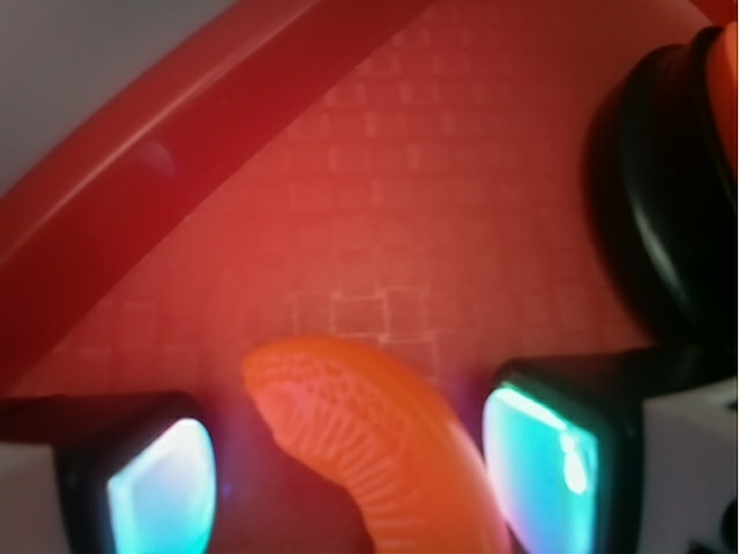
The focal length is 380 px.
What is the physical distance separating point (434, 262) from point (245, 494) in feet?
0.221

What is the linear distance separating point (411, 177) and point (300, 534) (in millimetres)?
88

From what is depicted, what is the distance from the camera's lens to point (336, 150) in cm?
10.0

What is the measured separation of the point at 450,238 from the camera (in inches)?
3.81

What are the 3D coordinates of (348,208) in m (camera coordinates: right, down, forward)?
(-0.001, -0.019, 0.097)

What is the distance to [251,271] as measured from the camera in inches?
3.66

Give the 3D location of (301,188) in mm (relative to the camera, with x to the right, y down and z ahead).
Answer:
(-13, -24, 98)

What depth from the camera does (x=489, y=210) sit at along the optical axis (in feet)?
0.323

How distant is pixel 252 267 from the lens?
0.093 m

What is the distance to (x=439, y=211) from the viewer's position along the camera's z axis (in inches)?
3.86

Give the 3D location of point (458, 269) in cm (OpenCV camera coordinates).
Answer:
(2.7, -0.3, 9.5)

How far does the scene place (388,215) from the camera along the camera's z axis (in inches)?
3.83

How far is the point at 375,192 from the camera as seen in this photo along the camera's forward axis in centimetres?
9.8

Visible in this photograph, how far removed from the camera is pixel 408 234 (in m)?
0.096
